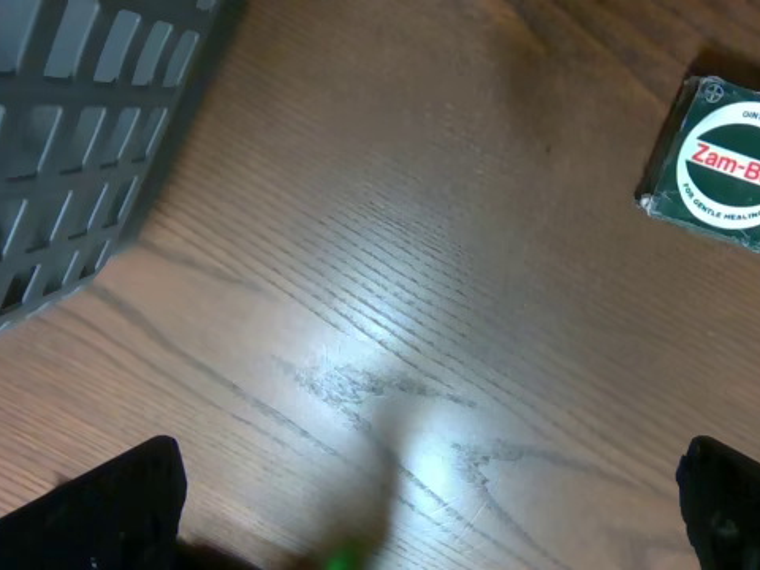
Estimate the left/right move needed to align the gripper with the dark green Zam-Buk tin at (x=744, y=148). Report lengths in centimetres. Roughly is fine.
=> right by 14 cm
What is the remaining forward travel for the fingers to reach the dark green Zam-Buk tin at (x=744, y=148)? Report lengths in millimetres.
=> 160 mm
